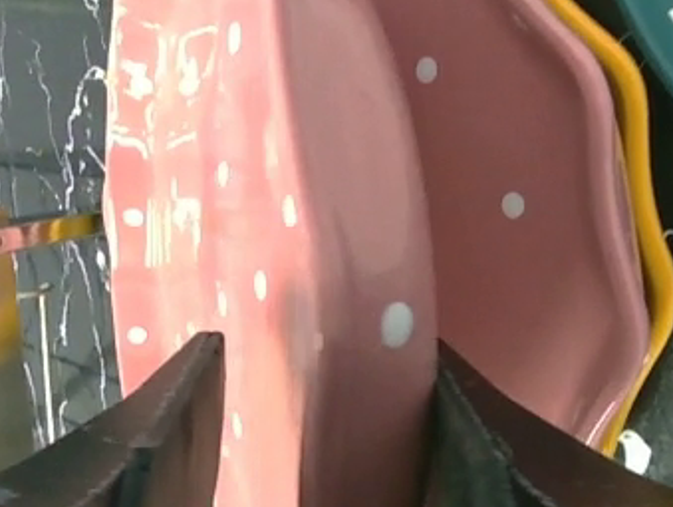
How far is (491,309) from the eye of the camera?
182 mm

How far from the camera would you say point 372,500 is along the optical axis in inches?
4.85

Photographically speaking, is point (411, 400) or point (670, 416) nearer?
point (411, 400)

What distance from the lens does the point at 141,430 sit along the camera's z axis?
0.311 feet

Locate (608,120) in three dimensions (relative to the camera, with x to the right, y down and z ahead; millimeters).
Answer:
(51, -25, 147)

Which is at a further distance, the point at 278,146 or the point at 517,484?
the point at 278,146

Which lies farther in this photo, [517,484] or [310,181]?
[310,181]

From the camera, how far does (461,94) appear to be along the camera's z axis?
17.9 centimetres

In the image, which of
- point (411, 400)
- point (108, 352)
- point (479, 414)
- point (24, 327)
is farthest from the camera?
point (24, 327)

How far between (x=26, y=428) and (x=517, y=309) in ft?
0.745

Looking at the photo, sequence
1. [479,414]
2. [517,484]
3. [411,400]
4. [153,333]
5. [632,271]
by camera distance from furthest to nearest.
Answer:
1. [153,333]
2. [632,271]
3. [411,400]
4. [479,414]
5. [517,484]

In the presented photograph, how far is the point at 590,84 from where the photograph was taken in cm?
14.6

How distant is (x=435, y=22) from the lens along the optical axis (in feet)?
0.586

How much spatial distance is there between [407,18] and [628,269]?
77 mm

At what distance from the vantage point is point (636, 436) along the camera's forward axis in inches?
8.00

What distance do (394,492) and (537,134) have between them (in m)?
0.082

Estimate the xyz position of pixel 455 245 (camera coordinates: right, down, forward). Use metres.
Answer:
(0.028, -0.002, 0.187)

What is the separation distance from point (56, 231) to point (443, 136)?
17.5cm

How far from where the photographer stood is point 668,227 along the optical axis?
18.9 cm

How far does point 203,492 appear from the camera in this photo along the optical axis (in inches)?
5.10

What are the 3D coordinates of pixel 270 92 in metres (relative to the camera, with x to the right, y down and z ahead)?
(-0.010, -0.024, 0.117)

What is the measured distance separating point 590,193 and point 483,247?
0.033 m

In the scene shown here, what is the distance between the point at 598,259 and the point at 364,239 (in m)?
0.064
